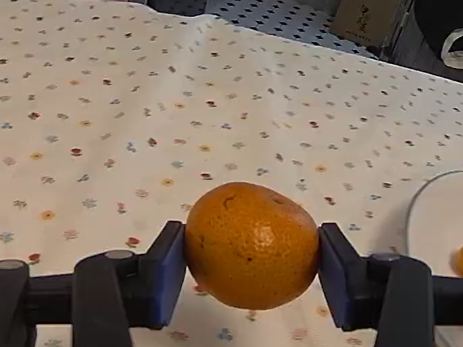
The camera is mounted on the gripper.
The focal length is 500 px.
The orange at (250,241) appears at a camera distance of 12.5 cm.
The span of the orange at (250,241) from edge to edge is 3.6 cm.
